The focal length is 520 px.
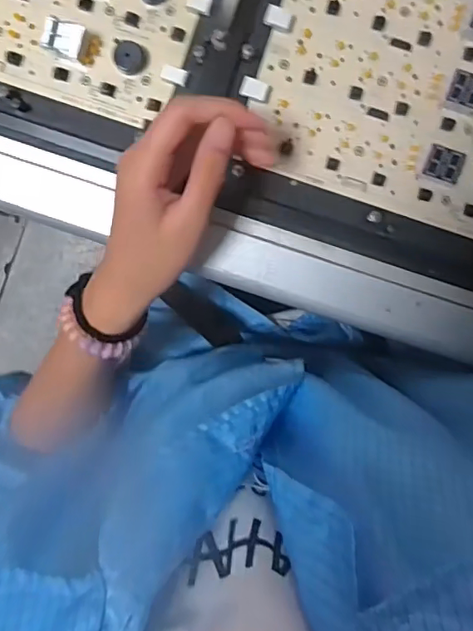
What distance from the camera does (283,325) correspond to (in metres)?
0.503

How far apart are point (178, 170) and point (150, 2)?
0.475ft

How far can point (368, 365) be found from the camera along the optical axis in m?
0.387

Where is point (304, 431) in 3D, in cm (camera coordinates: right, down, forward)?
(3.7, 5.6, 29.8)

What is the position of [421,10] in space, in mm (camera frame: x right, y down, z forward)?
(133, -219, 335)

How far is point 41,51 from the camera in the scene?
34.3cm

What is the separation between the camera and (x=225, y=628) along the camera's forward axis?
23.3 centimetres

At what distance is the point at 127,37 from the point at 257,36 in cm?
9.2

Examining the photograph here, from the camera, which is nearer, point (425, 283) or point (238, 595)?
point (238, 595)

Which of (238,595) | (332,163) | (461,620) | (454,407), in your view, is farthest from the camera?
(332,163)

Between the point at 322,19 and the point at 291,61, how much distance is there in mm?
38

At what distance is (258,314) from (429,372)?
176 mm

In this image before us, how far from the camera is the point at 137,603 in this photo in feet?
0.742

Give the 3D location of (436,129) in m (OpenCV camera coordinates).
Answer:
(0.144, -0.135, 0.353)

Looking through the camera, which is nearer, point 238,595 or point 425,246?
point 238,595

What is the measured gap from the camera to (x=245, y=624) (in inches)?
9.07

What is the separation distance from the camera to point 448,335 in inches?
14.81

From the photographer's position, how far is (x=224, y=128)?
27.3 cm

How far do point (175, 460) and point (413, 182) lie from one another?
0.792 feet

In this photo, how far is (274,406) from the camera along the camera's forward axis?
30.9cm

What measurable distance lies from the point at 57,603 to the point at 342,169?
0.286 meters

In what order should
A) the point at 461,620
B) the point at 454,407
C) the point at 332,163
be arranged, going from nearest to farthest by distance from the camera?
the point at 461,620 → the point at 454,407 → the point at 332,163

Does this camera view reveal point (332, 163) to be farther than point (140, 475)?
Yes
